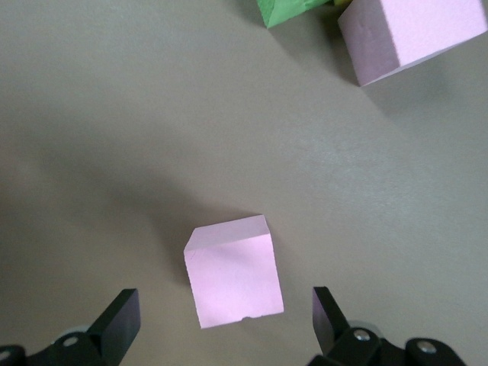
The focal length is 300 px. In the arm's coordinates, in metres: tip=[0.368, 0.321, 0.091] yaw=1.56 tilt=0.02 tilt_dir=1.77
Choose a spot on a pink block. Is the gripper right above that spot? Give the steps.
Pink block: pixel (229, 255)
Going straight down, the gripper lands at: (228, 265)
Error right in the image ≈ 0.001 m
Error up in the image ≈ 0.006 m
Image right, in the arm's axes = (cos(yaw), sin(yaw)) = (cos(1.56), sin(1.56)) = (0.011, 1.000)
Image up, in the arm's axes = (-sin(yaw), cos(yaw)) = (-1.000, 0.011)
Move = error right * image right + error up * image up = 0.001 * (0.011, 1.000) + 0.006 * (-1.000, 0.011) = (-0.006, 0.001) m
New position = tip + move = (0.368, 0.321) + (-0.006, 0.001) = (0.362, 0.322) m
Length of the move = sqrt((-0.006)^2 + 0.001^2) = 0.006 m
Lined up (within 0.02 m)? 0.006 < 0.02, so yes
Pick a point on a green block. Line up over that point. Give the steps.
Green block: pixel (277, 11)
Going straight down, the gripper lands at: (228, 265)
Error right in the image ≈ 0.037 m
Error up in the image ≈ 0.178 m
Image right, in the arm's axes = (cos(yaw), sin(yaw)) = (cos(1.56), sin(1.56)) = (0.011, 1.000)
Image up, in the arm's axes = (-sin(yaw), cos(yaw)) = (-1.000, 0.011)
Move = error right * image right + error up * image up = 0.037 * (0.011, 1.000) + 0.178 * (-1.000, 0.011) = (-0.178, 0.039) m
New position = tip + move = (0.368, 0.321) + (-0.178, 0.039) = (0.190, 0.360) m
Length of the move = sqrt((-0.178)^2 + 0.039^2) = 0.182 m
Lined up before the move (within 0.02 m)? 0.182 >= 0.02, so no
